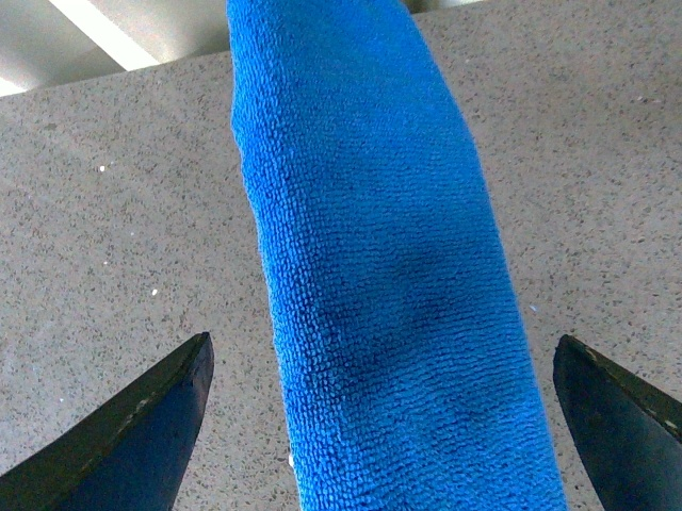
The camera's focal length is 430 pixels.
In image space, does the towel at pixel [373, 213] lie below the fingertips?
No.
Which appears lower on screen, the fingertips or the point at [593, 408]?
In the 2D image, the point at [593, 408] appears lower than the fingertips.
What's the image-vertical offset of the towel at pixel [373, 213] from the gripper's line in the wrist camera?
The tool-frame vertical offset from the gripper line to the towel comes out to 0.5 in up.
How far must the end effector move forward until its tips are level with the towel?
Depth-wise, along the approach, the towel lies in front of the fingers by 2.2 in.
